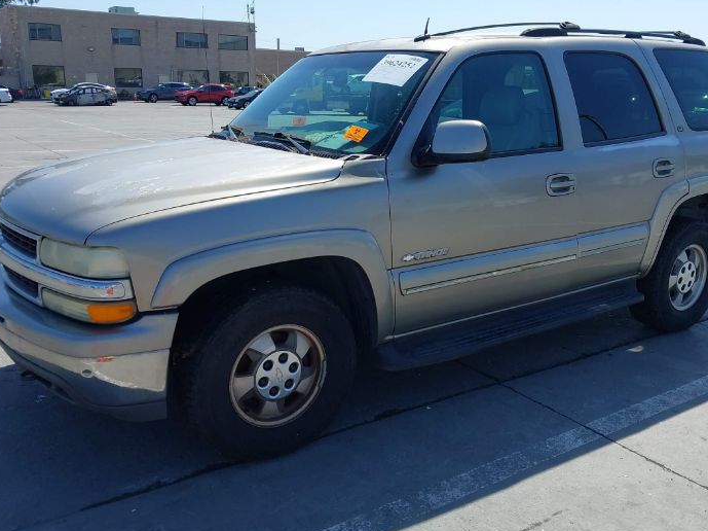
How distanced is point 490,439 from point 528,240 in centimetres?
114

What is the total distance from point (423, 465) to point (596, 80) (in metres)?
2.64

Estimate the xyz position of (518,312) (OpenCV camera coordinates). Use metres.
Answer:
(0.98, 0.28, 4.16)

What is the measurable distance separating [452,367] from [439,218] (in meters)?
1.32

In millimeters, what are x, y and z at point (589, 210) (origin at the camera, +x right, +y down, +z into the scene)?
(1424, -333, 4222)

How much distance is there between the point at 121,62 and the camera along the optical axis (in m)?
63.6

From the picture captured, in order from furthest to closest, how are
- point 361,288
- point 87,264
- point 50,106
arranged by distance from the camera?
1. point 50,106
2. point 361,288
3. point 87,264

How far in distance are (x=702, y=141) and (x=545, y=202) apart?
168 centimetres

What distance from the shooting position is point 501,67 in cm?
398

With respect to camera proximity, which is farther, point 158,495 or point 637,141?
point 637,141

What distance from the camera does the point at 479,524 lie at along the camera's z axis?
2.93 meters

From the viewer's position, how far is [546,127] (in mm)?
4082

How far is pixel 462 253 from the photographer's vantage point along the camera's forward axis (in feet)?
12.2

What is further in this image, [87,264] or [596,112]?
[596,112]

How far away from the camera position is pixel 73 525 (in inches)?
114

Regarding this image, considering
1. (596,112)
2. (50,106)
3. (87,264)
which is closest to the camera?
(87,264)

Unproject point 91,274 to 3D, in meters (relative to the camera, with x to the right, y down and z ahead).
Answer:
(-1.05, 0.03, 2.85)

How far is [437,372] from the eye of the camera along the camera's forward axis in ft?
14.6

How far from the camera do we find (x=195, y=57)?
222 feet

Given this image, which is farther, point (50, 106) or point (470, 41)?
point (50, 106)

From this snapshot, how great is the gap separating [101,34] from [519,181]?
65593 mm

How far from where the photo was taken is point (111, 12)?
210 ft

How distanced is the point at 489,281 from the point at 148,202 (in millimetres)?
1874
